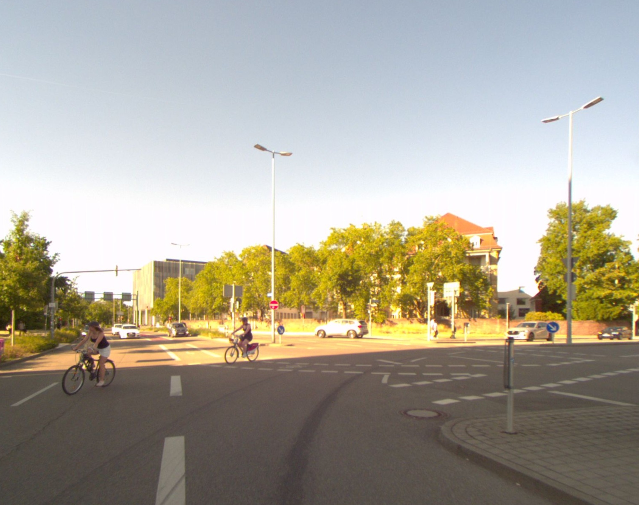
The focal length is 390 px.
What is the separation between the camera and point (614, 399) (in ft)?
26.4

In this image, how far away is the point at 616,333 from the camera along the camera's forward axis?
42137mm

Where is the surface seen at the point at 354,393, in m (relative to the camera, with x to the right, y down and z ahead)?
(0.76, 3.10, 8.27)

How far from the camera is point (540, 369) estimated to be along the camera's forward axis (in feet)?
39.4

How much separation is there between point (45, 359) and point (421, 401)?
57.9 ft

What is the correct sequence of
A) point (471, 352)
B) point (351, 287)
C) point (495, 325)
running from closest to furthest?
point (471, 352)
point (351, 287)
point (495, 325)

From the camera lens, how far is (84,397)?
25.4 ft

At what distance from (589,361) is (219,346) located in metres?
18.3

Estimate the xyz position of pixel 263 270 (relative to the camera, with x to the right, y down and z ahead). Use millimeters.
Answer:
(-11896, 3740, 79105)

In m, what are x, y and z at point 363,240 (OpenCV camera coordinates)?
(7.26, -1.76, 71.19)

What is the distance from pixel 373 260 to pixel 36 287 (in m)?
53.0

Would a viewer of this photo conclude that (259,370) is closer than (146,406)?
No

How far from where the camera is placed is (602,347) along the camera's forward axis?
21462mm

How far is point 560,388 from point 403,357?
707cm

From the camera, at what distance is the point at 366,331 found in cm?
3055

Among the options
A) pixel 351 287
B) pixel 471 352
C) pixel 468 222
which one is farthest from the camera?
pixel 468 222

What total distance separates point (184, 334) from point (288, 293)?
38.1 metres

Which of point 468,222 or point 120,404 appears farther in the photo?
point 468,222

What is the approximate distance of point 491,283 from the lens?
217 ft

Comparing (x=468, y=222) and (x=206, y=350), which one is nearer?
(x=206, y=350)

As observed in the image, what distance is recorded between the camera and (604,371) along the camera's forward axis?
38.5 feet

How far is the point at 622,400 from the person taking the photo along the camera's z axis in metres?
7.99

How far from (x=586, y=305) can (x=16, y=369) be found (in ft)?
238
